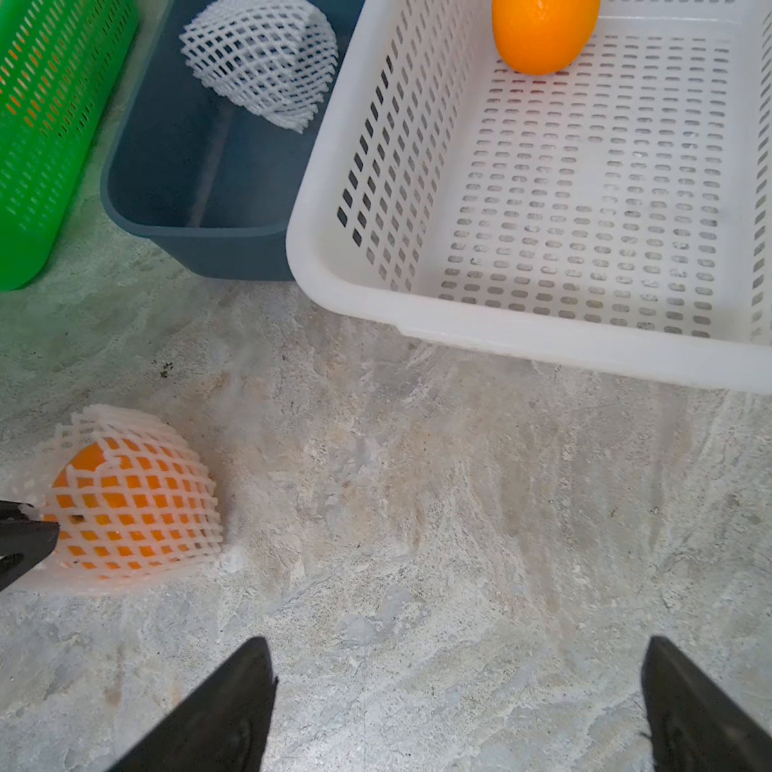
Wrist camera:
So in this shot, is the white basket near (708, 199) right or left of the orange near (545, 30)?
Right

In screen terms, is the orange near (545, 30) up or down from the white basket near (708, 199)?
Up

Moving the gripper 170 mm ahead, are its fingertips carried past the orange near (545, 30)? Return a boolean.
False

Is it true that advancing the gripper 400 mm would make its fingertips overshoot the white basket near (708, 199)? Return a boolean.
True

